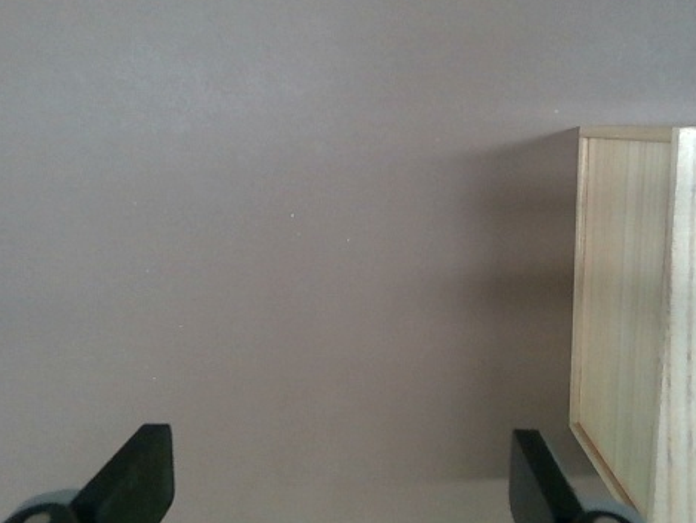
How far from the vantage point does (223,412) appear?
0.689 meters

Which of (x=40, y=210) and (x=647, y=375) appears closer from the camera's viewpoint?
(x=647, y=375)

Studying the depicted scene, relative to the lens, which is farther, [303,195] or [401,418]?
[401,418]

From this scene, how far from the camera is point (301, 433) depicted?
690 millimetres

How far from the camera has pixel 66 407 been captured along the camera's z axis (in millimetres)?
699

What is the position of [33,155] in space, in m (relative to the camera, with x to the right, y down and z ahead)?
(-0.339, -0.115, 0.633)

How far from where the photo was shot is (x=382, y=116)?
1.974 ft

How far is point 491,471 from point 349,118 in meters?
0.446

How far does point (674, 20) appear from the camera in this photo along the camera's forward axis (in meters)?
0.562

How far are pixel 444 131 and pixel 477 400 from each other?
0.310 meters

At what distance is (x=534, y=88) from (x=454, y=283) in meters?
0.224

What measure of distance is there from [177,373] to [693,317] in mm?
535

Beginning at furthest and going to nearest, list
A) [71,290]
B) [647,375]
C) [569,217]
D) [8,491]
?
[8,491], [71,290], [569,217], [647,375]

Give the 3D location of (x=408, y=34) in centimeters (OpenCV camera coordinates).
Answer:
(6.3, -23.3, 58.1)

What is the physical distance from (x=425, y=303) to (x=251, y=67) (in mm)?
315

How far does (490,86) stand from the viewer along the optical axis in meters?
0.588

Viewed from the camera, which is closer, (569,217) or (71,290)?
(569,217)

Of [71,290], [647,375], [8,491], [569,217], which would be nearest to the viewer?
[647,375]

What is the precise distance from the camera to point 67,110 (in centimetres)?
62.0

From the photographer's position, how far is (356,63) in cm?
59.1

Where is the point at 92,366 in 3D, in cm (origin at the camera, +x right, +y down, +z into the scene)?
(-29.6, 12.1, 68.5)

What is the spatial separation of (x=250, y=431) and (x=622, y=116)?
54.8 cm

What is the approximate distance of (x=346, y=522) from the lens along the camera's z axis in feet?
2.342
